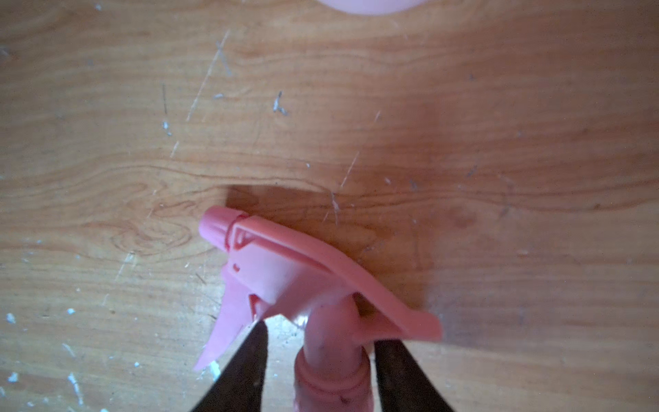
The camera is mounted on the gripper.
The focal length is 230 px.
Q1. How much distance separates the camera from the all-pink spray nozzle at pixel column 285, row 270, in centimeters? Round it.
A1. Approximately 8 cm

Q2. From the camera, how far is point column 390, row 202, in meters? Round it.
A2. Approximately 0.09 m

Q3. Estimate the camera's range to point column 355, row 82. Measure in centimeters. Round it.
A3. Approximately 9 cm

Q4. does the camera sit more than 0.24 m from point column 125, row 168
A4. No

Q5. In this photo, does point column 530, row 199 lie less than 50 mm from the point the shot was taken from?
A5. No

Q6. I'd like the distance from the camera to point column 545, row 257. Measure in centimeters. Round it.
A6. Approximately 8 cm

